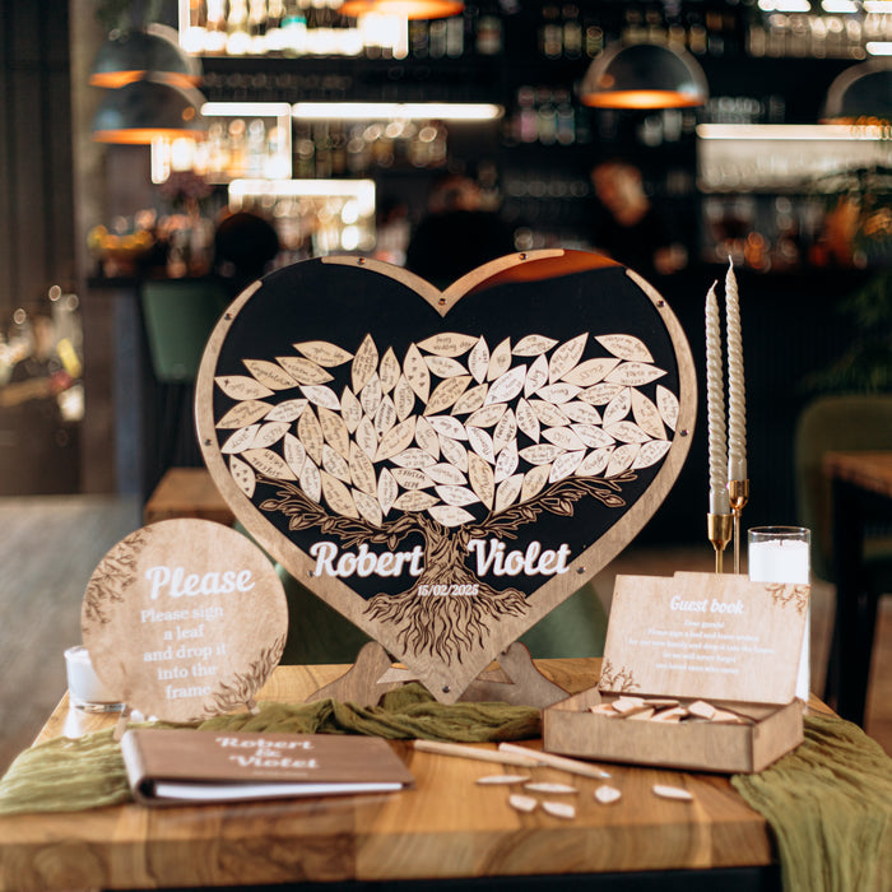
The twisted white candle at <716, 408> lies at roughly 1.75 meters from the camera.
The distance separating the wooden guest book at <445, 442> and the spot at <361, 344> is roughly 0.12 meters.
The actual distance between the twisted white candle at <716, 408> and the 'robert & violet' engraved cover at <256, 765> is close to 0.54 meters.
The distance from the glass candle holder at <788, 570> to the wooden box of leaves at <691, 676> is 0.25 meters.
The z-distance from the camera to the glass candle holder at <788, 570> is 1.88 meters.
